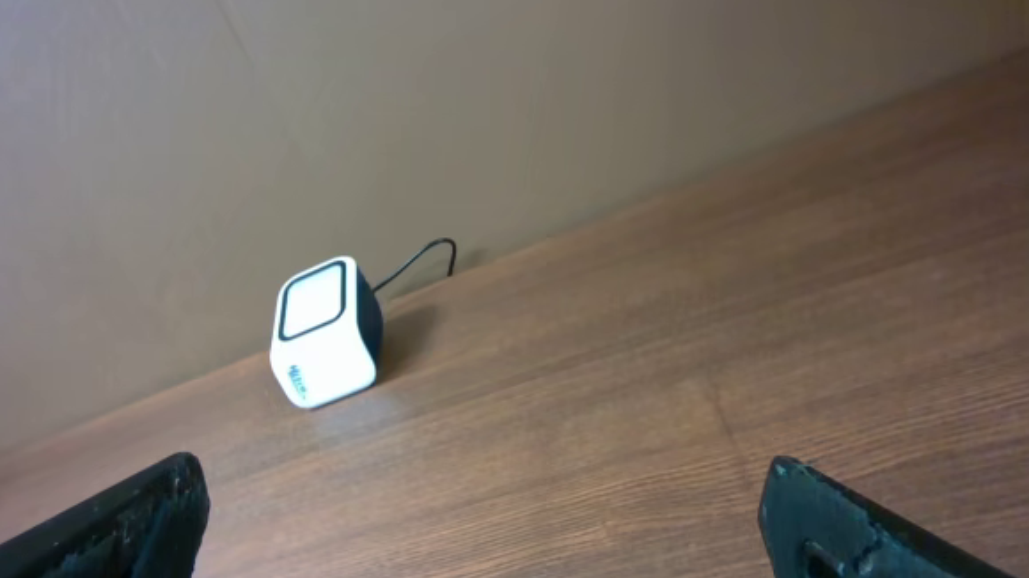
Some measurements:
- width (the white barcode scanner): 11 cm.
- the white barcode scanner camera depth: 51 cm.
